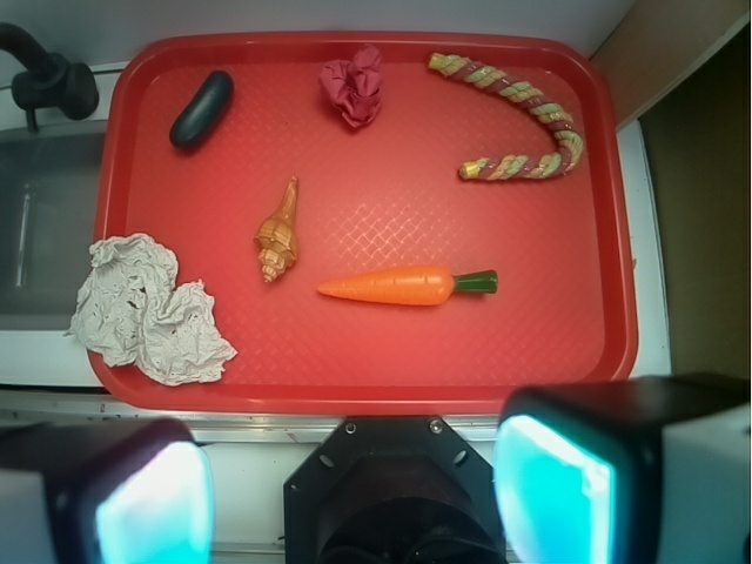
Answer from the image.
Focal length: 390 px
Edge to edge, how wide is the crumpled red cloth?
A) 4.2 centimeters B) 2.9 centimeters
A
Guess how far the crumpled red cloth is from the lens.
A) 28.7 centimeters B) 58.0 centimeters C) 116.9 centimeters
A
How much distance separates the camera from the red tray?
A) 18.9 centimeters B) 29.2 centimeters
B
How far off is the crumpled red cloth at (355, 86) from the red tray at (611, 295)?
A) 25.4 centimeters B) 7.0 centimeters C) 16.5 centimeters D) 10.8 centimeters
A
